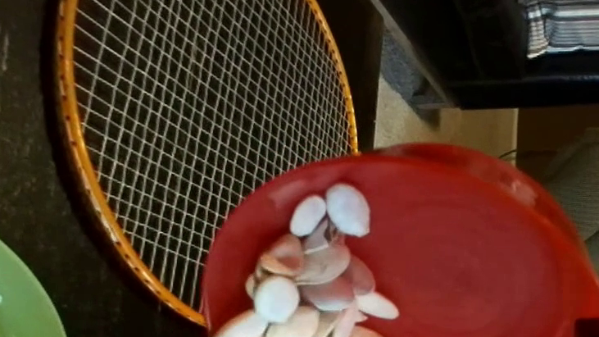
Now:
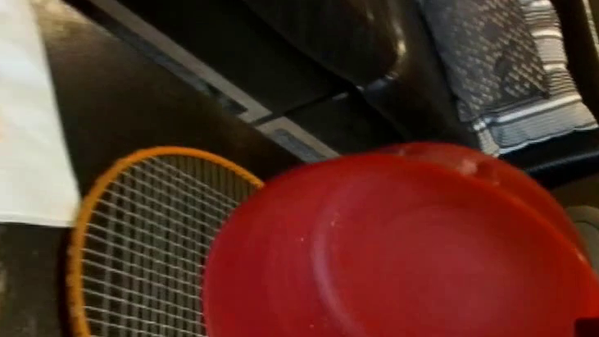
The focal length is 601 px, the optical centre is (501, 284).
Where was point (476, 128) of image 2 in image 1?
[531, 16]
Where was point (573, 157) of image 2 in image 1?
out of view
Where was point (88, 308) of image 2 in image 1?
[76, 52]
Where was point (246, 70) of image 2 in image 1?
out of view
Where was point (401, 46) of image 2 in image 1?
out of view
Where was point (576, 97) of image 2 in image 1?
out of view
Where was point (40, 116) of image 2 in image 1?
out of view
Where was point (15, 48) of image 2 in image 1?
out of view
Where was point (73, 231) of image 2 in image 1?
out of view
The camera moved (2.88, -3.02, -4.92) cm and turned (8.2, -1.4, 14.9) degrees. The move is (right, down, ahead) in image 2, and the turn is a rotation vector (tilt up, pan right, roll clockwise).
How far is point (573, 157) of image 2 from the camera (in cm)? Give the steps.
Same point in image 1: out of view, so can't triangulate
Depth ≈ 167.6 cm
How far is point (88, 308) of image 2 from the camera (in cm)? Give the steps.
Same point in image 1: (76, 52)
Lens distortion: small
Without the rotation = (76, 52) rotated by (-8.2, 1.4, -14.9) degrees = (78, 256)
Shift in y = 256 - 308 = -52 px
Pixels from centre = 256 - 284 = -28 px
Depth = (focal length · move down - pixels from centre · move ahead) / shift = (601 · (-3.02) - (-28) · (-4.92)) / (-52) = (-1815.02 - 137.76) / (-52) = -1952.78 / (-52) = 37.6 cm
